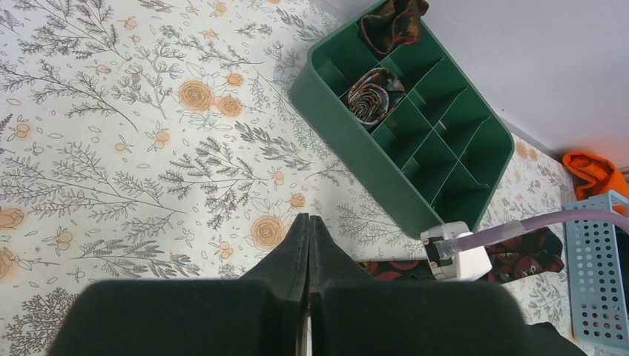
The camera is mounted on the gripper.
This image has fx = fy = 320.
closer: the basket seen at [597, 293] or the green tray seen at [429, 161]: The green tray
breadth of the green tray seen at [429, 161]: 12.0 inches
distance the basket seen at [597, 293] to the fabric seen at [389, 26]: 23.2 inches
